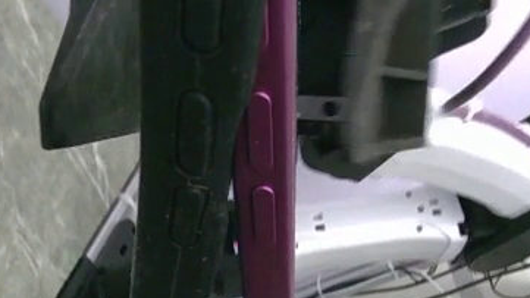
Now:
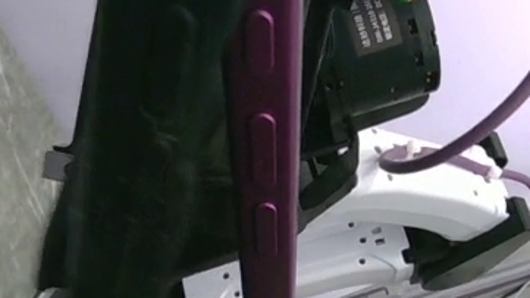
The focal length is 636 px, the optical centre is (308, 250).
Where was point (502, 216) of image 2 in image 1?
moved
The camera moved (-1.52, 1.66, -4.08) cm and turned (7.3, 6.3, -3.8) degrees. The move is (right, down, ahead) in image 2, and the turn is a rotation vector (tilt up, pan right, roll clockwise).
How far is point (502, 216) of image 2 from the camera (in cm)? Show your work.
Same point in image 1: it moved, so can't triangulate
Estimated depth ≈ 47.5 cm
